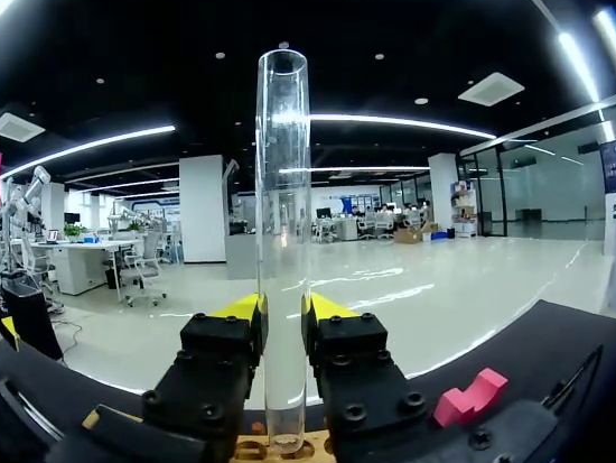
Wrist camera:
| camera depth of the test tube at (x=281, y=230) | 0.3 ft. |
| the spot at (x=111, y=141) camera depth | 10.2 ft. |
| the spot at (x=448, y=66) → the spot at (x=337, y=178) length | 12.3 ft. |
